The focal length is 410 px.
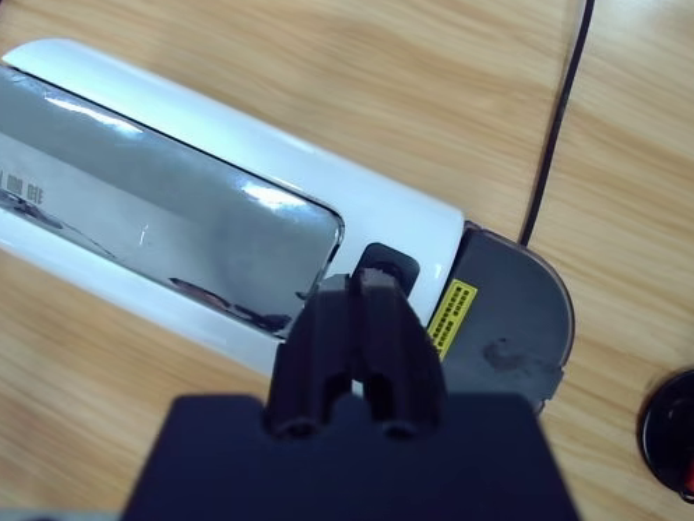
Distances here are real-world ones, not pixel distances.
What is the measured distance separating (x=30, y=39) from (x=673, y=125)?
1.872ft

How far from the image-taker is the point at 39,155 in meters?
0.154

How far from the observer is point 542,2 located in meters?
0.360

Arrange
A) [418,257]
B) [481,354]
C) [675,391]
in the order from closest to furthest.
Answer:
[418,257] → [481,354] → [675,391]

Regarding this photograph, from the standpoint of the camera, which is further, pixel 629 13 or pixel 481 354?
pixel 629 13

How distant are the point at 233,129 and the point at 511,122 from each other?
27.5cm

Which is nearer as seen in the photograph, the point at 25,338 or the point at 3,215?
the point at 3,215

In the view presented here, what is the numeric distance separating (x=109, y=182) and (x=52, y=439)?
359 millimetres

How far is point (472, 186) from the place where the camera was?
1.179ft

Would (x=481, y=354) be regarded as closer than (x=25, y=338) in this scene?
Yes

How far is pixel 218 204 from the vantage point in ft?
0.480

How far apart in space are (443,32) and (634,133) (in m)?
0.180

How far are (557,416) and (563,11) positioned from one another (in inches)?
13.41

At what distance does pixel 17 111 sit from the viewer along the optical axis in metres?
0.155

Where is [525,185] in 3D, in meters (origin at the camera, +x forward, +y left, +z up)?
(0.356, -0.151, 0.063)

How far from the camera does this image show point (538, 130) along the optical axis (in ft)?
1.171

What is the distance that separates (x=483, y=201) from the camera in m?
0.358

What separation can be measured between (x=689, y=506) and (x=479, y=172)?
13.53 inches

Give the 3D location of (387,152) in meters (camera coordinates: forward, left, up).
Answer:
(0.366, -0.035, 0.092)

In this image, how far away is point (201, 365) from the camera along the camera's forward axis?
0.371 metres

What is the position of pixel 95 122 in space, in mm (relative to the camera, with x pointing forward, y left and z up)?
(155, 91, 50)

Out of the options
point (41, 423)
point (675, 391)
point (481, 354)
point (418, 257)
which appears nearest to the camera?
point (418, 257)

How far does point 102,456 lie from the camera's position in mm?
375
